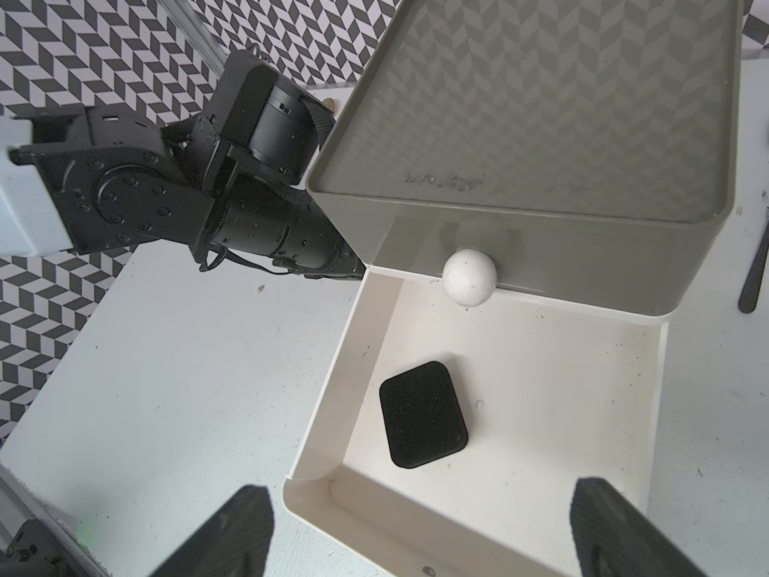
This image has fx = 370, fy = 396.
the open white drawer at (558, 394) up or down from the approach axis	down
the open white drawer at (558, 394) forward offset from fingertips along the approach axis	13.5 cm
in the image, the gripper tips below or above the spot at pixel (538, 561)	above
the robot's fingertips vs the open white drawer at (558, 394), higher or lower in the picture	lower
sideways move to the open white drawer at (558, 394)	right: 10.4 cm
